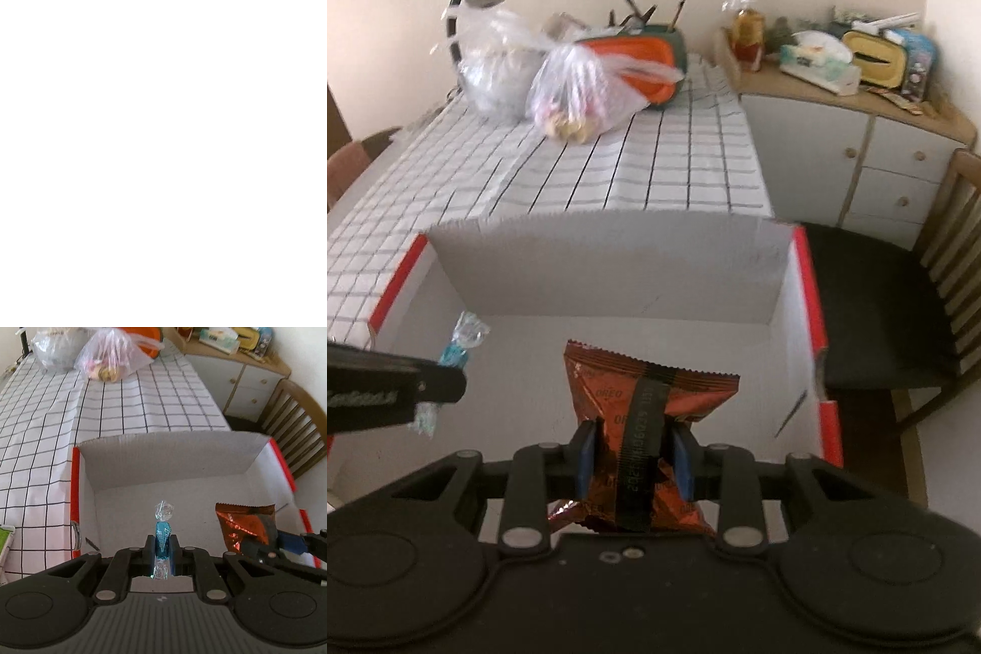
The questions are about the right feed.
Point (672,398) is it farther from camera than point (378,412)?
Yep.
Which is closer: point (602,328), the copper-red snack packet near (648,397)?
copper-red snack packet near (648,397)
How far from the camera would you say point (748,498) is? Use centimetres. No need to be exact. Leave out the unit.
7
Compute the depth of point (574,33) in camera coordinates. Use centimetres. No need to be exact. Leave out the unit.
50
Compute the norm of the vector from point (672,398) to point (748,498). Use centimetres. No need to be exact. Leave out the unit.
8
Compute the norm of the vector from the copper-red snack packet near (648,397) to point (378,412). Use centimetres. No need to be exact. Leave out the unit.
9
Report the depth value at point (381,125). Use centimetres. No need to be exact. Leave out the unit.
89
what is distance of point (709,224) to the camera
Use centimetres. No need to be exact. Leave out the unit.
23
